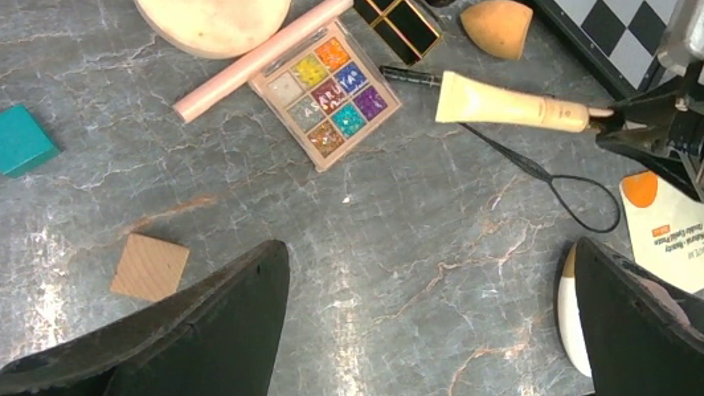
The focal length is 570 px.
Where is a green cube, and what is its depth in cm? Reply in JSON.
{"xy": [12, 139], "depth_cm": 26.7}
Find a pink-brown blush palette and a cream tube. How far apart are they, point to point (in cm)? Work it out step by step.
Pink-brown blush palette: pixel (331, 99), depth ≈ 35.8 cm
Cream tube: pixel (335, 4), depth ≈ 35.6 cm
Difference across the image ≈ 5.9 cm
Depth difference = 35.8 - 35.6 = 0.2 cm
Total distance = √(difference across the image² + depth difference²) = √(5.9² + 0.2²) = 5.9 cm
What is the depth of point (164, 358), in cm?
7.9
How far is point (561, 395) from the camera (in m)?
0.426
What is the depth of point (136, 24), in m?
0.317
